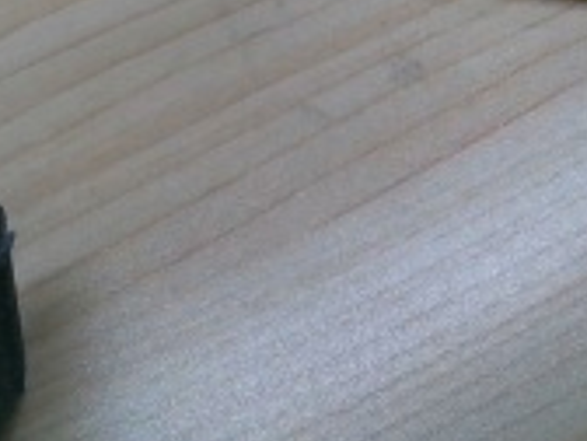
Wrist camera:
Query: How far from the camera would you say point 190,155 is?
1: 0.12 meters 2: 0.52 meters 3: 0.25 meters
Result: 1
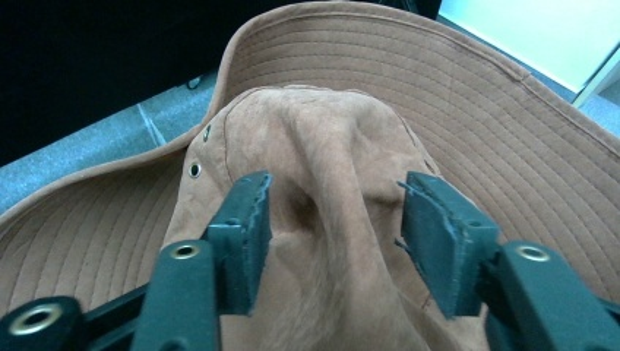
Query: How far from the camera would you say point 81,139 is?
1: 1.26 meters 2: 0.87 meters
Result: 1
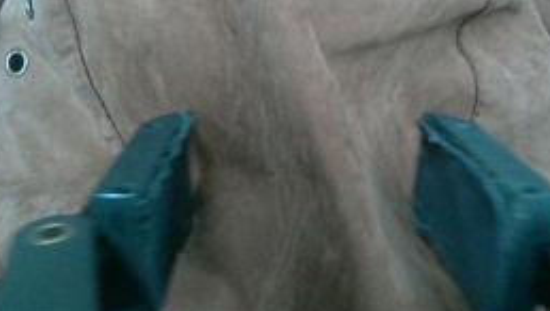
Query: How far from the camera would you say point 508,275 is?
1: 0.13 meters 2: 0.21 meters 3: 0.08 meters
Result: 3
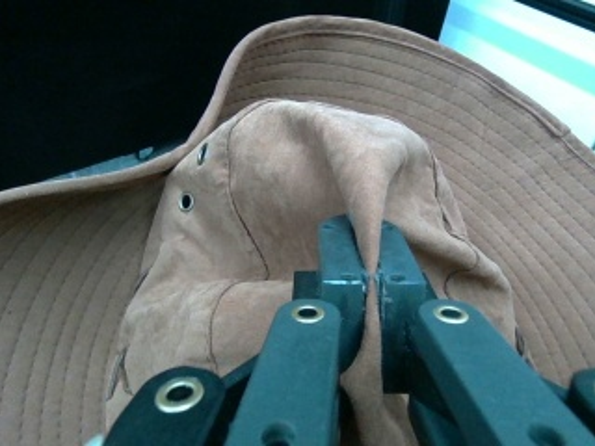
Query: How far from the camera would you say point 476,36 is?
1: 0.87 meters 2: 1.36 meters 3: 2.13 meters
Result: 2
